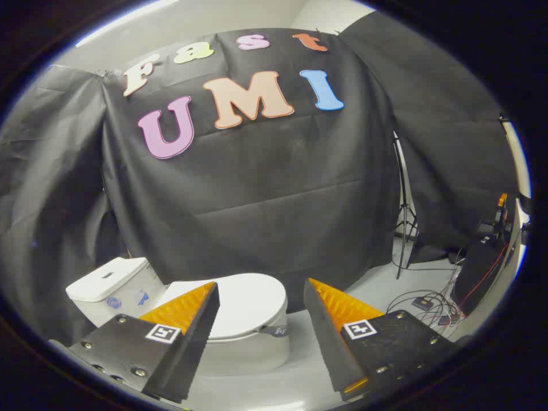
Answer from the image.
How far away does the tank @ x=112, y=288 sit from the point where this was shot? 37.8 centimeters
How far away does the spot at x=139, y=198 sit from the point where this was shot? 75.8 centimeters
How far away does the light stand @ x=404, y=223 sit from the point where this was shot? 89.8 centimeters
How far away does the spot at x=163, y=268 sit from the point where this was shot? 81.5 centimeters
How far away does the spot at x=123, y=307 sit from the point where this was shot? 38.3 centimeters
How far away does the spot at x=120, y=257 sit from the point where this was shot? 64.1 centimeters
